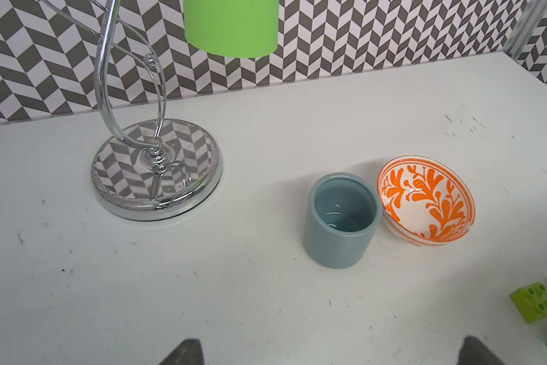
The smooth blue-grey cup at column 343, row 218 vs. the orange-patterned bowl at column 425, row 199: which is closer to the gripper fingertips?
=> the smooth blue-grey cup
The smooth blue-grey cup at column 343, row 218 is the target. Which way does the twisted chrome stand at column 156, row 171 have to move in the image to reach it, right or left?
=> right
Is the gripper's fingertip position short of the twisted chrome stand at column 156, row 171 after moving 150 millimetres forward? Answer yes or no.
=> yes
